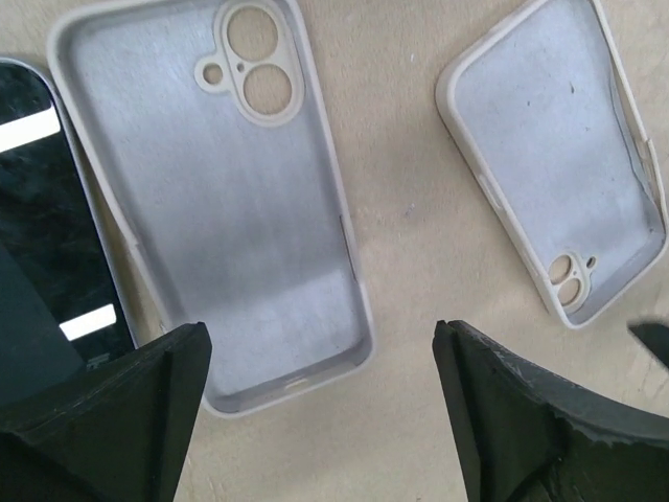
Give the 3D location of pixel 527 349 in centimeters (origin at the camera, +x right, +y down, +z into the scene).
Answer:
(10.3, 5.3, 23.6)

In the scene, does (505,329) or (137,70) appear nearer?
(137,70)

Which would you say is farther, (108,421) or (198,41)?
(198,41)

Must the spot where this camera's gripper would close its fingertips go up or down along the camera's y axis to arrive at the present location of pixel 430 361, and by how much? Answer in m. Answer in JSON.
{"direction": "down", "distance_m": 0.028}

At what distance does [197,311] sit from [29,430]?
107mm

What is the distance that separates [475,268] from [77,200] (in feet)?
0.530

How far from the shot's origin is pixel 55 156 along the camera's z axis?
13.8 cm

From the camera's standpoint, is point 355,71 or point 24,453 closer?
point 24,453

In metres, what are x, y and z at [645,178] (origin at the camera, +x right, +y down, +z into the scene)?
(0.157, -0.037, 0.220)

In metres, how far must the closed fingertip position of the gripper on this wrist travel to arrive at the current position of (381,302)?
0.055

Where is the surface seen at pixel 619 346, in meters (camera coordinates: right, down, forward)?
(0.169, 0.057, 0.258)

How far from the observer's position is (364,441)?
0.731 feet

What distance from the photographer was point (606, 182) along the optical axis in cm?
21.3

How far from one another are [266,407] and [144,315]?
0.211ft

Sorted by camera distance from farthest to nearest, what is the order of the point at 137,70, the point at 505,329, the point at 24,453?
1. the point at 505,329
2. the point at 137,70
3. the point at 24,453

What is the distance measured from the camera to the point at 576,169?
0.205 metres

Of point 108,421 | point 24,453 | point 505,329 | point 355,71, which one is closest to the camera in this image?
point 24,453

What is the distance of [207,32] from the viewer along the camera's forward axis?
0.144 metres

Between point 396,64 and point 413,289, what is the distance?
0.093 m

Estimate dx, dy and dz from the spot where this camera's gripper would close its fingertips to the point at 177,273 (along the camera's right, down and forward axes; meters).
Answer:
(-0.054, -0.018, 0.018)

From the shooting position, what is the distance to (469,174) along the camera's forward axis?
7.49 inches

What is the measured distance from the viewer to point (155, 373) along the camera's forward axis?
107mm

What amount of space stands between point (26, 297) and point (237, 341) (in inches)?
2.88

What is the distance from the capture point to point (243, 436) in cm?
20.0

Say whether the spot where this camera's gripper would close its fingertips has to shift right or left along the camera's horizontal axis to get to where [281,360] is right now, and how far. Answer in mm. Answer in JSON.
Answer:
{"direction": "left", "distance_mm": 19}

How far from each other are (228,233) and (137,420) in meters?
0.081

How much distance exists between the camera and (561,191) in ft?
0.676
